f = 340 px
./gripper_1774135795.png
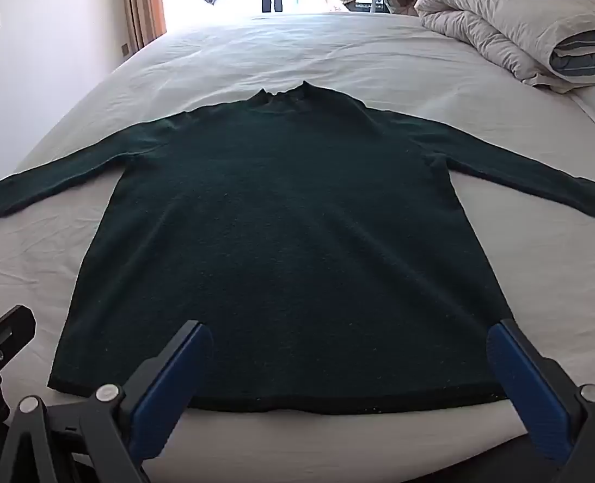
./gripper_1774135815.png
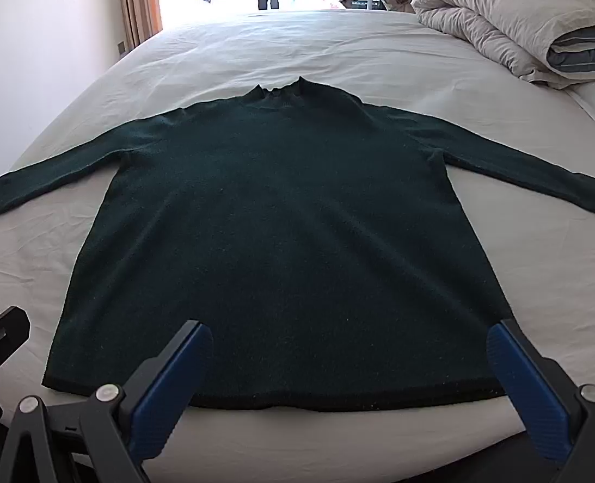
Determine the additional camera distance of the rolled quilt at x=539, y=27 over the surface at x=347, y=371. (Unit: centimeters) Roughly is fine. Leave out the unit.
33
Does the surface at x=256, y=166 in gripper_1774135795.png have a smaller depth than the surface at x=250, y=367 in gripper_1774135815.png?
No
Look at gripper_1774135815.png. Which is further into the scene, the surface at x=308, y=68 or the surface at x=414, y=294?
surface at x=308, y=68
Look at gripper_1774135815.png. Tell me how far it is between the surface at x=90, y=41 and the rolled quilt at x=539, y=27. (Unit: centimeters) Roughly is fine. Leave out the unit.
237
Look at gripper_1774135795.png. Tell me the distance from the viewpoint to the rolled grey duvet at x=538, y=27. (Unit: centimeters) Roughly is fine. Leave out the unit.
58
